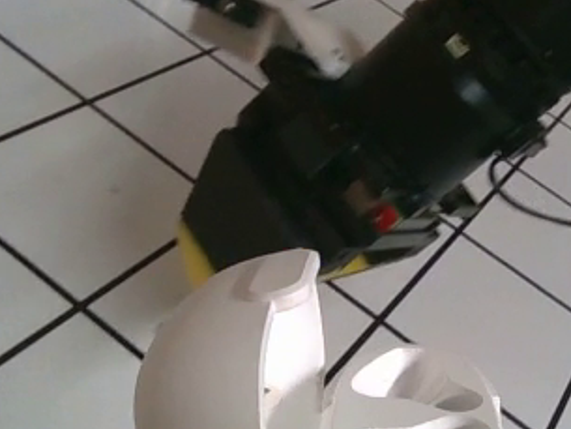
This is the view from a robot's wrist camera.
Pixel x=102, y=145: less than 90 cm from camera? yes
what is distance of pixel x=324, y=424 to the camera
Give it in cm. ~7.9 cm
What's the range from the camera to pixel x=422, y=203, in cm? ~24.7 cm
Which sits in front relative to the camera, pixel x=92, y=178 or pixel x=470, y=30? pixel x=470, y=30
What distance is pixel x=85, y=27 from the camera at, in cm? ~47.5 cm
